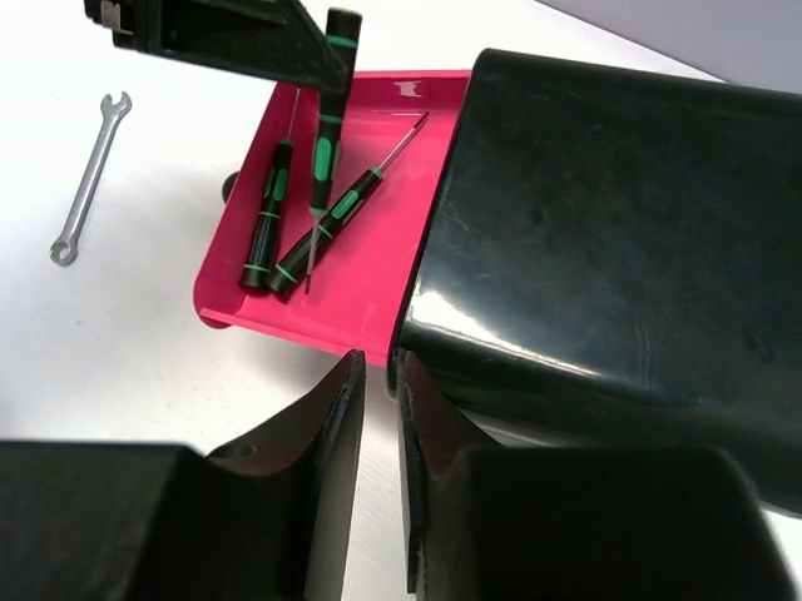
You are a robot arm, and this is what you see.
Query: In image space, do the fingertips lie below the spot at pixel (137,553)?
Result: No.
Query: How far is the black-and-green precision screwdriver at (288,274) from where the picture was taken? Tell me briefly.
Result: Estimated at 29.4 cm.
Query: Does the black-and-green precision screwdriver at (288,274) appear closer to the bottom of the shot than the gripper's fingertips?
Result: No.
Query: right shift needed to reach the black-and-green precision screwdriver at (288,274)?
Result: No
